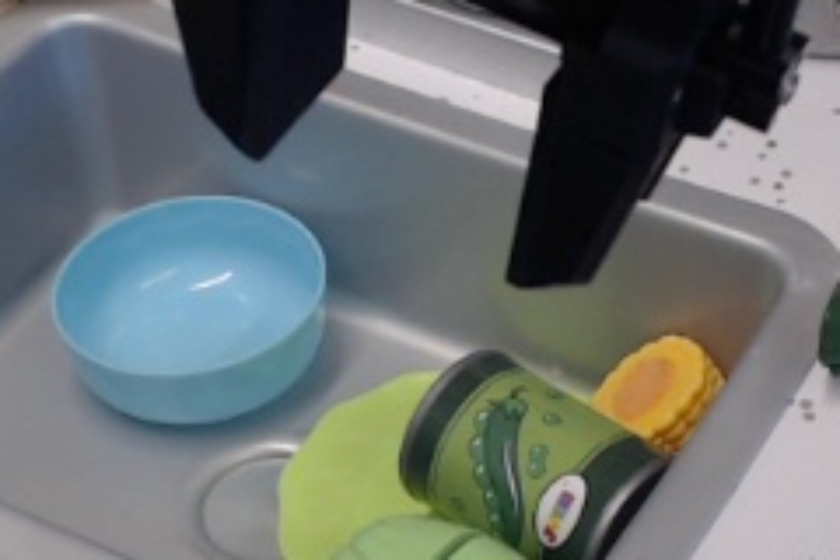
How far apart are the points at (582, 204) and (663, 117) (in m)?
0.02
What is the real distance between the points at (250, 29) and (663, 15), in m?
0.07
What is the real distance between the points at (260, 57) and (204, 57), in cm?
1.0
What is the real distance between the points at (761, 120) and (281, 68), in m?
0.08
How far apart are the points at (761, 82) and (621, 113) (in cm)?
1.8
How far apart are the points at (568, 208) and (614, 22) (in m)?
0.03
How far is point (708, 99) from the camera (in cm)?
27.3
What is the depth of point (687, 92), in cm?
27.4
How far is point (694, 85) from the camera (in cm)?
27.3
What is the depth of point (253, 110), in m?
0.31
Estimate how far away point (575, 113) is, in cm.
27.2
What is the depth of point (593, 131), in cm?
27.3
